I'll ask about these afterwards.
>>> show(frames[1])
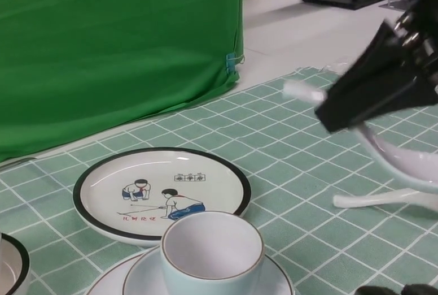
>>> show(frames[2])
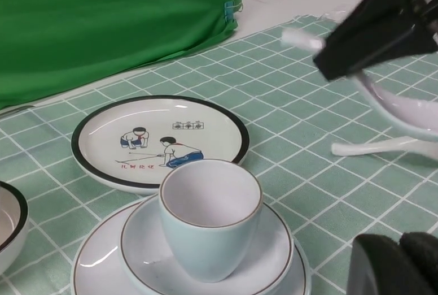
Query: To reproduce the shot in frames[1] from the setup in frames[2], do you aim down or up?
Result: Up
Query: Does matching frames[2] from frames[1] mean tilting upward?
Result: No
